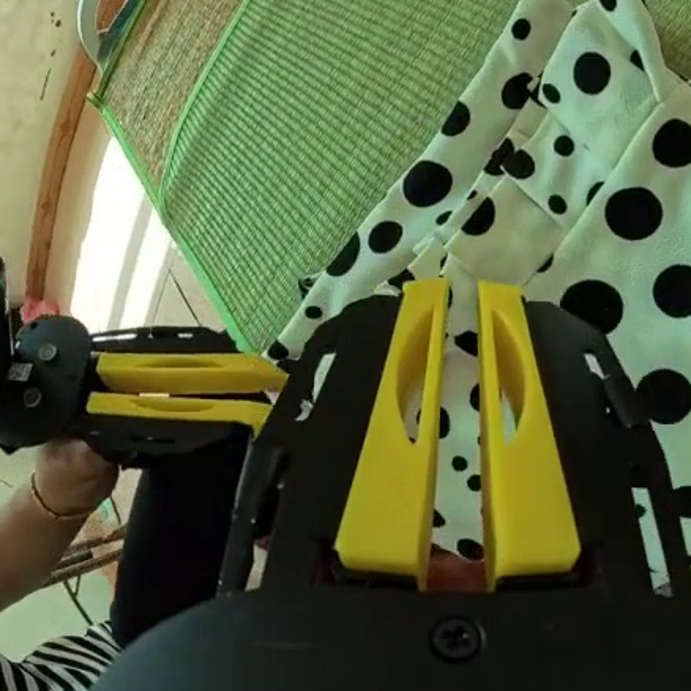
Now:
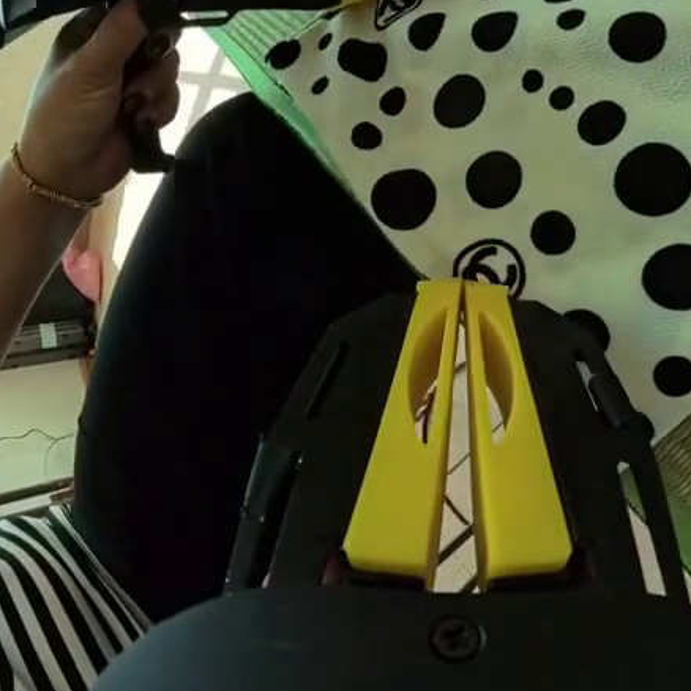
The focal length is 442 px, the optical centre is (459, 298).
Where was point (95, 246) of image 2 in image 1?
[51, 295]
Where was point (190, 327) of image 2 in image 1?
[213, 549]
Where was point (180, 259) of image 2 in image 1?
[197, 500]
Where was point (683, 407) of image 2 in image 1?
hidden
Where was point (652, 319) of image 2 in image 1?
hidden
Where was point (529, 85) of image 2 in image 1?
[456, 468]
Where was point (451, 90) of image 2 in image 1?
hidden
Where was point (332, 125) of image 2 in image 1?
hidden
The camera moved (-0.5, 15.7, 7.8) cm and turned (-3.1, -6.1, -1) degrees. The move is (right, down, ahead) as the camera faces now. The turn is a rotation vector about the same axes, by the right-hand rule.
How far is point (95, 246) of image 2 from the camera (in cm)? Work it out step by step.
In image 1: (51, 295)
Lens distortion: too large to triangulate
Depth by eye ~ 228.8 cm
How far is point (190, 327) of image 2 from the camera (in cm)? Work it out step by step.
In image 1: (213, 549)
Lens distortion: too large to triangulate
Depth by eye ~ 23.0 cm
